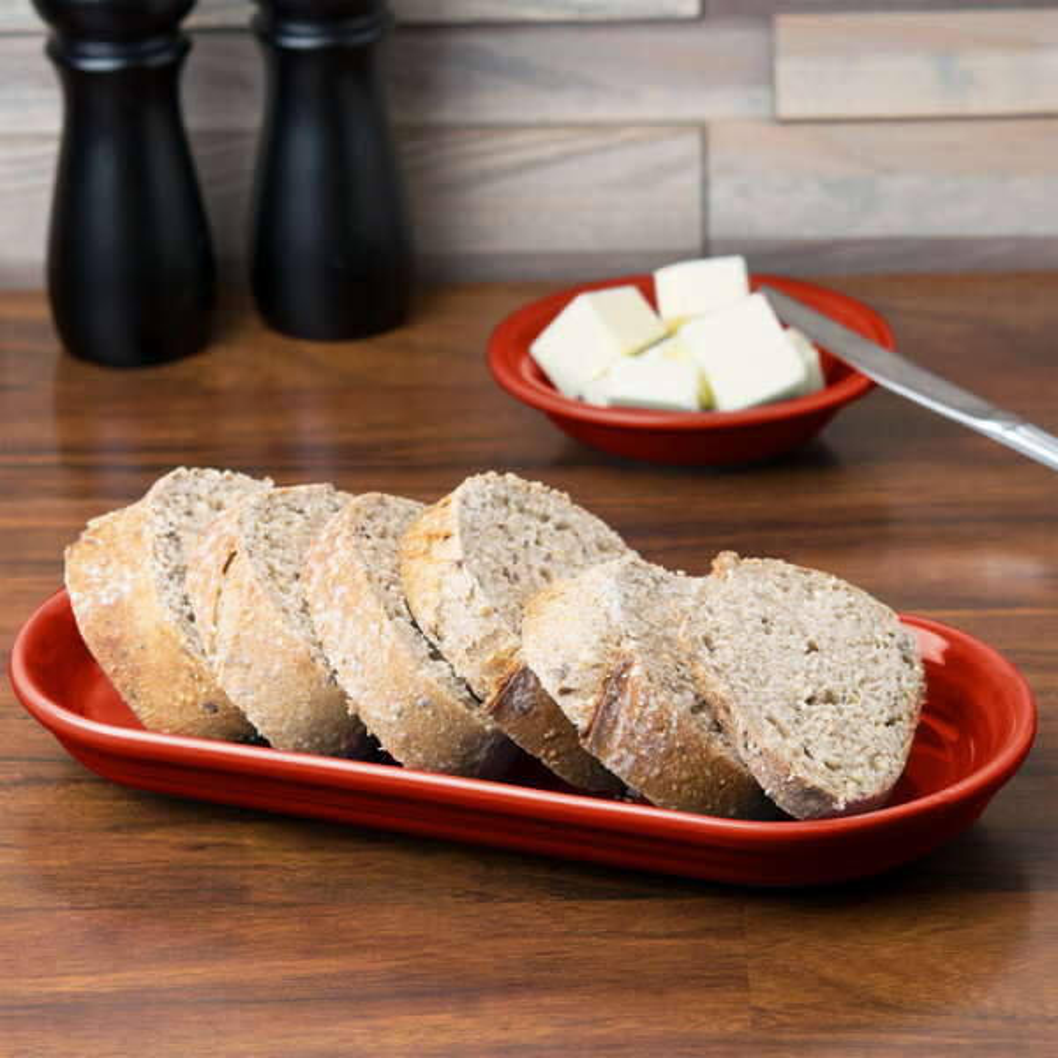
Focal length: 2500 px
Longest visible extent of the butter pat seen at [595, 335], in inches?
Approx. 1.8 inches
So how far away from us is the seeded bread slice seen at [492, 593] in this picture, in inches?
Approx. 25.7 inches
Counting whichever dimension is longest, which is bigger, the seeded bread slice seen at [492, 593] or the red ceramic platter seen at [554, 817]?
The red ceramic platter
Along whichever side is longest, how long is the small red dish seen at [686, 424], in inches?
Approx. 5.0 inches
Between the red ceramic platter seen at [554, 817] and the small red dish seen at [686, 424], which is further from where the shot was taken?
The small red dish
